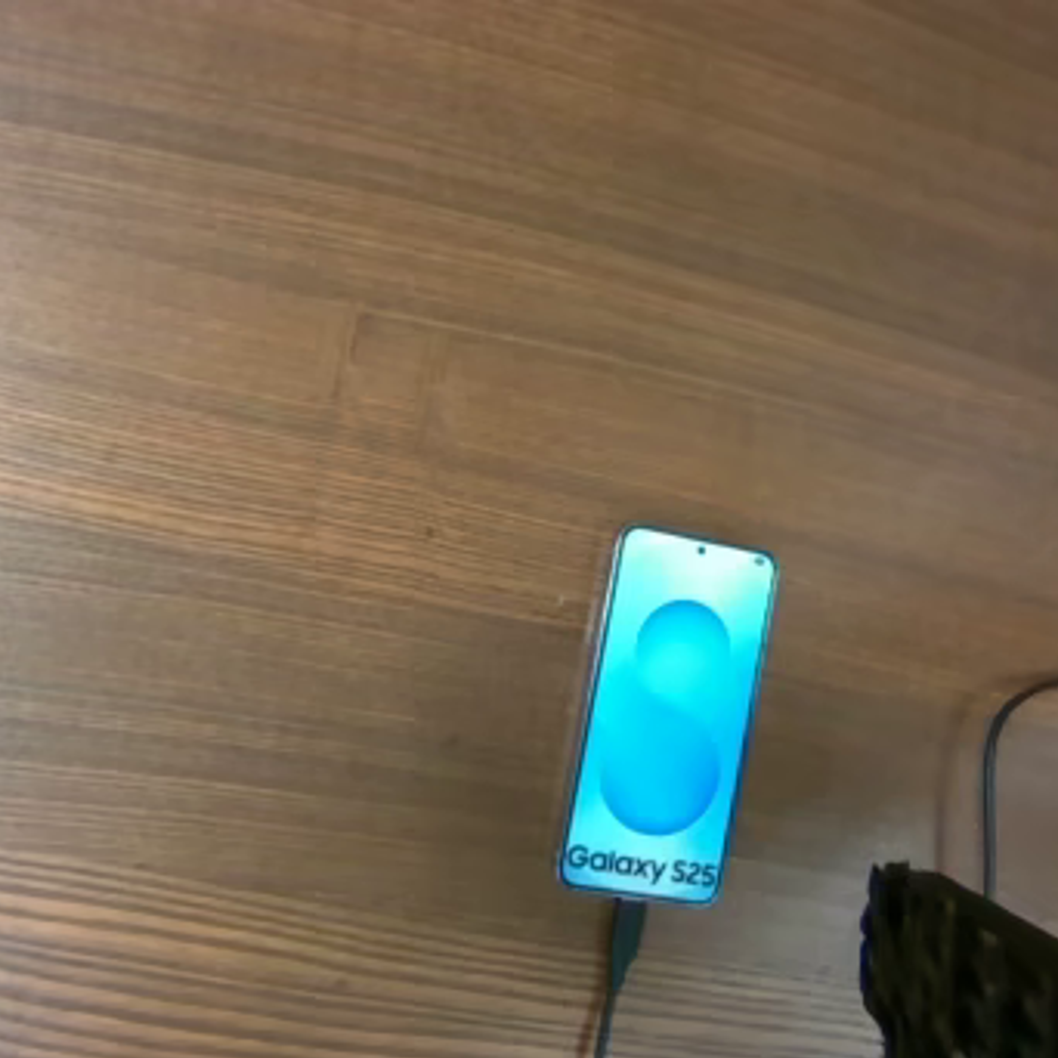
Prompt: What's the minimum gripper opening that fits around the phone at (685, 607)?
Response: 0.068m

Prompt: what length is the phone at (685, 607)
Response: 0.144m

